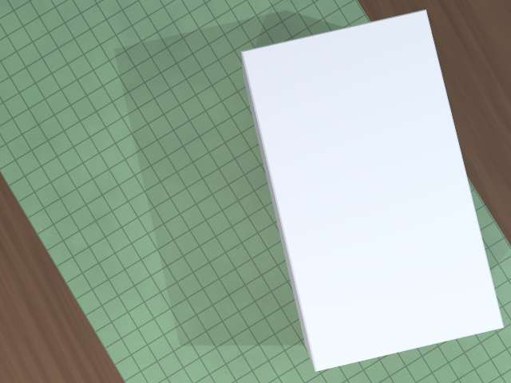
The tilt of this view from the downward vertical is 2°.
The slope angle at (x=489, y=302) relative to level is 0°.
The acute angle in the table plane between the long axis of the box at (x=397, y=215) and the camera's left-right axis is 77°.
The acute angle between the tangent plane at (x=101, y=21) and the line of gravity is 90°.
